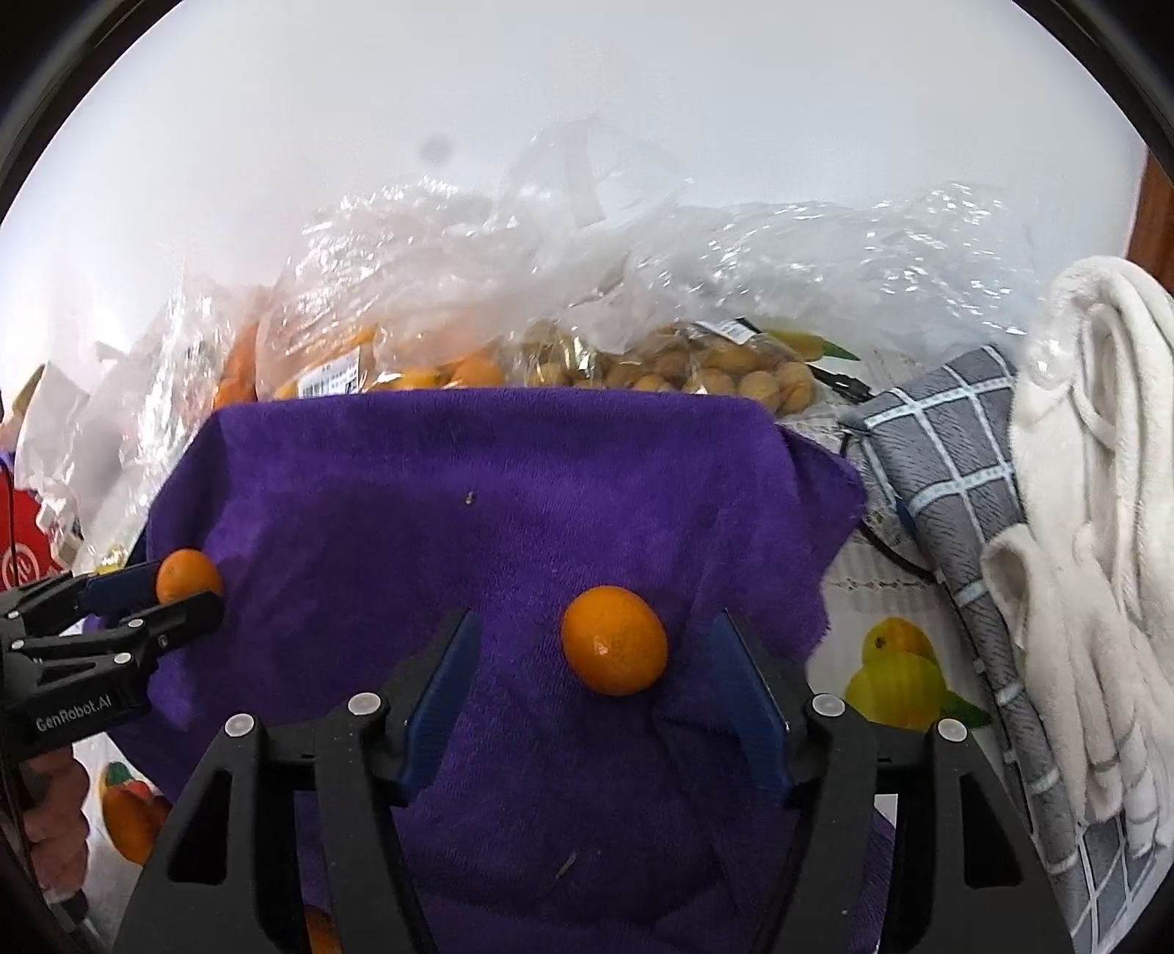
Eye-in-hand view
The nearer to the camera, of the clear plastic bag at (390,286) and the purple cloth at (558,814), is the purple cloth.
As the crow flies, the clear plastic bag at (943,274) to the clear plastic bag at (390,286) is 272 millimeters.
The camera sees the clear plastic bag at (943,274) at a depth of 122 millimeters.
